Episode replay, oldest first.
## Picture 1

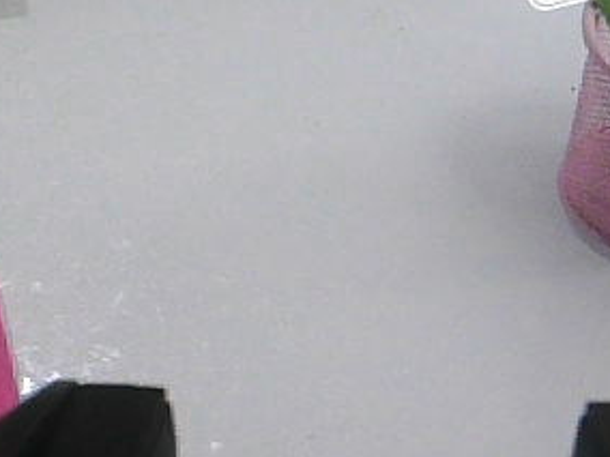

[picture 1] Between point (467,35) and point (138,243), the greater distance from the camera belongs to point (467,35).
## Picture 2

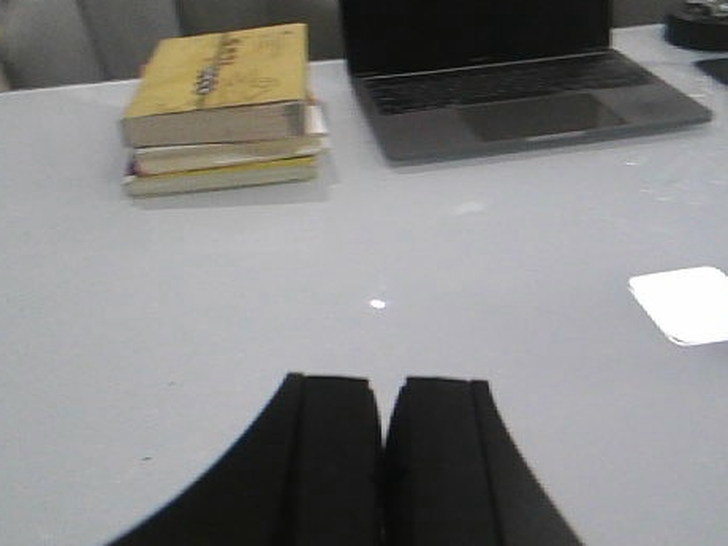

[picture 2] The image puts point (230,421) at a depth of 41 cm.
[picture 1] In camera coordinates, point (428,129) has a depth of 52 cm.
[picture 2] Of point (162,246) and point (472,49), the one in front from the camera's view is point (162,246).
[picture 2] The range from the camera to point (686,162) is 63 cm.
